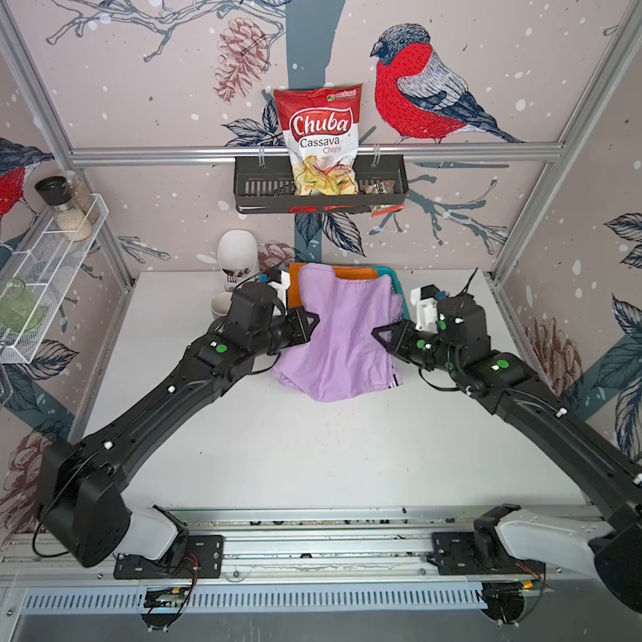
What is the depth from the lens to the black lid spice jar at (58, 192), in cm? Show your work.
Opposite edges: (44, 178), (73, 207)
Actual size ≈ 8.2 cm
Size in the image = √((73 - 44)² + (207 - 178)²) = 41 px
Focal length ≈ 390 px
Depth = focal length × actual size / size in the image = 390 × 8.2 / 41 = 78.0 cm
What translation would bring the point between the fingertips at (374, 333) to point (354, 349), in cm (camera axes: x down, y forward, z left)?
3.4, 1.7, 3.8
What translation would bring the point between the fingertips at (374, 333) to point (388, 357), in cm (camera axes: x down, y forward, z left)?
4.3, -4.1, -1.8
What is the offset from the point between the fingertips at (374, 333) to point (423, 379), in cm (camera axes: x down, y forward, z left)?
7.2, -11.2, -6.0
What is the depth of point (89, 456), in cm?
42.7
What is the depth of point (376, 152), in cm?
92.2
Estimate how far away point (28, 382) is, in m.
0.843
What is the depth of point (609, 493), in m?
0.427
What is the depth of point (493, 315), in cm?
114.8
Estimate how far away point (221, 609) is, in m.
0.703
